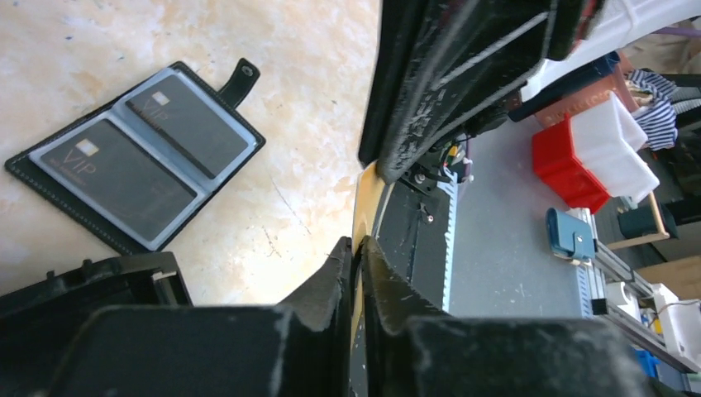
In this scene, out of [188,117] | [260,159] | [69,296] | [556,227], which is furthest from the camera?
[556,227]

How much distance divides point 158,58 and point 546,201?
2.231 ft

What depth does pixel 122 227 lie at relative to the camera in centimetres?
24.2

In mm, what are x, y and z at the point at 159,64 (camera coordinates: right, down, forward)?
(-171, -117, 309)

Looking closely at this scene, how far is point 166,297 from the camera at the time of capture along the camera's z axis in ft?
0.70

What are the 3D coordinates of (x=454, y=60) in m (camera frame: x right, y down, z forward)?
(0.033, -0.046, 0.119)

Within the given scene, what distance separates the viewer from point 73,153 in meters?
0.24

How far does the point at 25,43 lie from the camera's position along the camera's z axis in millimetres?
252

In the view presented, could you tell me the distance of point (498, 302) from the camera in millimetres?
490

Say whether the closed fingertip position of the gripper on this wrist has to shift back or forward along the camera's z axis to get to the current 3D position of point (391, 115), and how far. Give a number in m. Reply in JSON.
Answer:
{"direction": "back", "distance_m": 0.031}

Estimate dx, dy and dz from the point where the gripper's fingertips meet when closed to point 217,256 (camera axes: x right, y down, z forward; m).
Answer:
(-0.111, 0.027, 0.136)

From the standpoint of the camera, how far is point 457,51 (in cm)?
11.7

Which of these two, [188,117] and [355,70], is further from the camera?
[355,70]

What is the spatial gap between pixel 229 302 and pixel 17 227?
14.0 centimetres

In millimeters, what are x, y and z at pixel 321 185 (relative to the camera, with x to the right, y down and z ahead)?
(-37, -13, 374)

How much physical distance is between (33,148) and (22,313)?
130mm

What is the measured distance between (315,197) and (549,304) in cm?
44.4

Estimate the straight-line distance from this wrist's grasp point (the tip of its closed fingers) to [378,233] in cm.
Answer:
24.7

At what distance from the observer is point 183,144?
0.28 meters

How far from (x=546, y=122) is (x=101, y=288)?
2.765ft

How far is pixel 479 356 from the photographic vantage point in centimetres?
3.1

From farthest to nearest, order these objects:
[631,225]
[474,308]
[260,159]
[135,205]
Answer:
[631,225]
[474,308]
[260,159]
[135,205]

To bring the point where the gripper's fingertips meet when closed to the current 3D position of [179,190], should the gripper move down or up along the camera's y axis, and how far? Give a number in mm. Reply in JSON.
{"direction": "up", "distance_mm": 25}

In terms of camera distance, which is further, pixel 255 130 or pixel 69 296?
pixel 255 130

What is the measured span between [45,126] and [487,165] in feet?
1.85

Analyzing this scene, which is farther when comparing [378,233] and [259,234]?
[378,233]

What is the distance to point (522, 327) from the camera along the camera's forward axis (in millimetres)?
32
